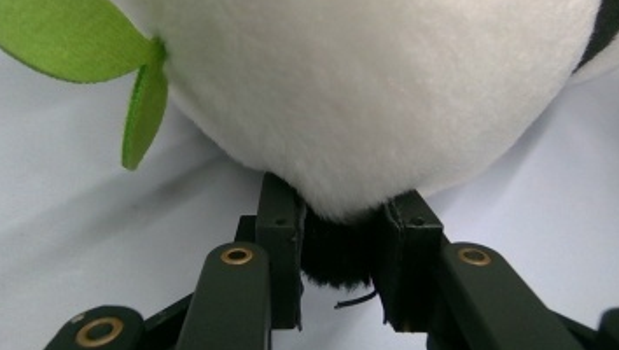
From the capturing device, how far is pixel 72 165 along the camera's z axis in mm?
126

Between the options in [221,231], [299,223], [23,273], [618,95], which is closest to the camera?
[299,223]

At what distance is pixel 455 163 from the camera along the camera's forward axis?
9.7cm

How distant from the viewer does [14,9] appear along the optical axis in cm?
6.5

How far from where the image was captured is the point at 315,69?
78 mm

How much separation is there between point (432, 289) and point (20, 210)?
0.121 metres

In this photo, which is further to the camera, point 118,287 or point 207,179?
point 207,179

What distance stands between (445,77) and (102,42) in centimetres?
8.2

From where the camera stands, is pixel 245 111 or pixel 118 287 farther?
pixel 118 287

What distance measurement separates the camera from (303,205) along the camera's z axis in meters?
0.093

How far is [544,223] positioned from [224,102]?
0.585 feet

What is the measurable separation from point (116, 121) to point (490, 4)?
127mm

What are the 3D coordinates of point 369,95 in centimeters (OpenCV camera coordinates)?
(1.3, -1.7, 8.1)

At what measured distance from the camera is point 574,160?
23.1 centimetres

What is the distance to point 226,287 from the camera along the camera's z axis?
0.061 metres

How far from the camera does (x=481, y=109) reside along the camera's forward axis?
95 mm

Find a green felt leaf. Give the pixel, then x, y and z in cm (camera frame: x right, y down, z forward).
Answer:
[60, 34], at (-4.7, -2.7, 7.0)

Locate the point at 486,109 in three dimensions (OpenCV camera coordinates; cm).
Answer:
(4.4, -1.6, 9.5)
